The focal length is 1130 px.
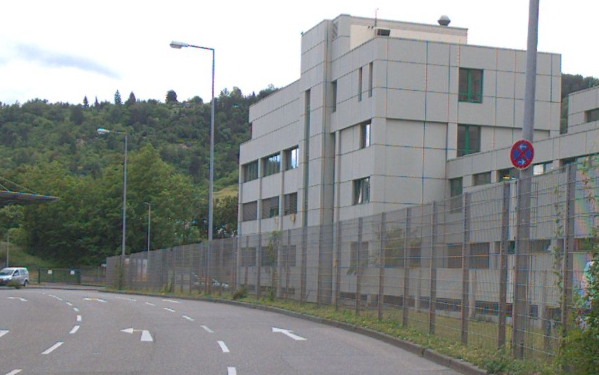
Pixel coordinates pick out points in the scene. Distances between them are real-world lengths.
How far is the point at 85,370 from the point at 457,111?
5895cm

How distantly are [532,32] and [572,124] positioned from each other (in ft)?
175

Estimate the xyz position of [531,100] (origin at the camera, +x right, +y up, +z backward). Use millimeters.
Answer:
(15629, 5612, -75529)

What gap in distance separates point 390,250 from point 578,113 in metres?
44.2

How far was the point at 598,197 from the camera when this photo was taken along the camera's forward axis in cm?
1245

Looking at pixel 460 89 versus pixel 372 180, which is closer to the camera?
pixel 372 180

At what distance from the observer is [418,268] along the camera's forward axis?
23.0 m

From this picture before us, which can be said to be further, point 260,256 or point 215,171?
point 215,171

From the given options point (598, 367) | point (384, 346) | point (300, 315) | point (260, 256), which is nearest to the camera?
point (598, 367)

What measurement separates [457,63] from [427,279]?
53512 mm

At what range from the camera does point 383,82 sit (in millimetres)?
72659

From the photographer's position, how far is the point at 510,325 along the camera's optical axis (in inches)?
650

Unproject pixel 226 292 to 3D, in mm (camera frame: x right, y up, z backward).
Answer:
(-3224, -4415, -49948)

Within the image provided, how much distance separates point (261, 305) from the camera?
41.3m

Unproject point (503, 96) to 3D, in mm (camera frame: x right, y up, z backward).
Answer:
(13575, 5778, -74942)

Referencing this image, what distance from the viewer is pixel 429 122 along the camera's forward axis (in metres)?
73.4

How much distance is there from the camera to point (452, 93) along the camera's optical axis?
243 ft

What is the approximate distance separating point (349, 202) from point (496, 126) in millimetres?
11093

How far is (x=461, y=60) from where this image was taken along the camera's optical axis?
74227 mm

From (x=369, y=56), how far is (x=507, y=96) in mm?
9683

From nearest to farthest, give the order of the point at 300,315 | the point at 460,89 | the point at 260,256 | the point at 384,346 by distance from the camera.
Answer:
the point at 384,346 < the point at 300,315 < the point at 260,256 < the point at 460,89

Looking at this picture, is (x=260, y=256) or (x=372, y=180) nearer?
(x=260, y=256)

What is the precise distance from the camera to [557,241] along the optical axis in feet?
45.9
